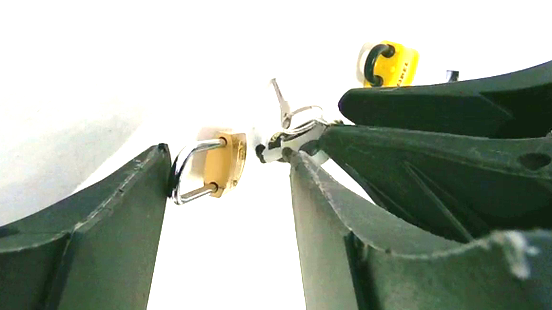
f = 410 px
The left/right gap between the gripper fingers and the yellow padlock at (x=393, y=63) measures five inches to the right.
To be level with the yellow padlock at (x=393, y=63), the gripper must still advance six inches.
